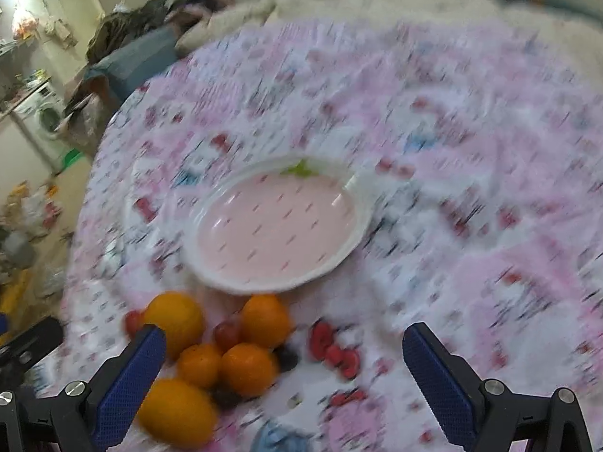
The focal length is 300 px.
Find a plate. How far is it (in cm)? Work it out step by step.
Pixel: (281, 221)
Endpoints: (187, 262), (370, 184)
Size in the image = √((370 − 187)² + (262 − 184)²) = 199 px
Physical size ≈ 20.4 cm
Depth = focal length × physical size / size in the image = 300 × 20.4 / 199 = 30.8 cm
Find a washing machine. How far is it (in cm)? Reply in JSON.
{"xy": [47, 118], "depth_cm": 184.1}
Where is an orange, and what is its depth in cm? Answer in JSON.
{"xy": [177, 414], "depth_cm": 16.6}
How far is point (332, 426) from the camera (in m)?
0.173
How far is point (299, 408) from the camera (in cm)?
19.1
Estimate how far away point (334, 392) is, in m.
0.192
